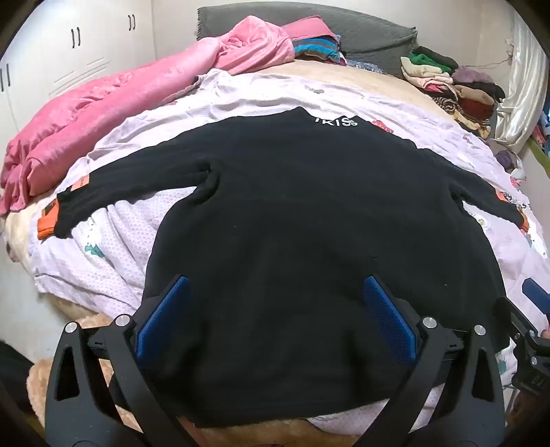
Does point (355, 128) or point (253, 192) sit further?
point (355, 128)

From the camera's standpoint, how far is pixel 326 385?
0.11 meters

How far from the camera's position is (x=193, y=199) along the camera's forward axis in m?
0.20

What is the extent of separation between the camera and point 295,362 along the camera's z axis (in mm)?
125

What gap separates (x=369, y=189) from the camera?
249 millimetres

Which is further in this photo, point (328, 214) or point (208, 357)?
point (328, 214)

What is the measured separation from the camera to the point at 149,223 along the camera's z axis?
0.648 ft

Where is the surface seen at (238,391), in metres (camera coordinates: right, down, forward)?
(-0.025, 0.116, 0.106)

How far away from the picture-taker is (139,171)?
25.7cm

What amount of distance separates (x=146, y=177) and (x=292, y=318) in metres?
0.25

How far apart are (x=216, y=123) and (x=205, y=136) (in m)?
0.05

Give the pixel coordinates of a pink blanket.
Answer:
[102,113]

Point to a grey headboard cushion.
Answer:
(361, 31)

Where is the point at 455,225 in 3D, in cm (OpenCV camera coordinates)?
(25.0, 0.9, 21.4)

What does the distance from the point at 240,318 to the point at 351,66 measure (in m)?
1.98

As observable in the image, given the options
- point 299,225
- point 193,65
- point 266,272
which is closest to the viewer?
point 266,272

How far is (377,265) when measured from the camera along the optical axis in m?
0.18

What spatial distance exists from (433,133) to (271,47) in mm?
1014

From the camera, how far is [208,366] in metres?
0.11

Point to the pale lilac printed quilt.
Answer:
(113, 248)
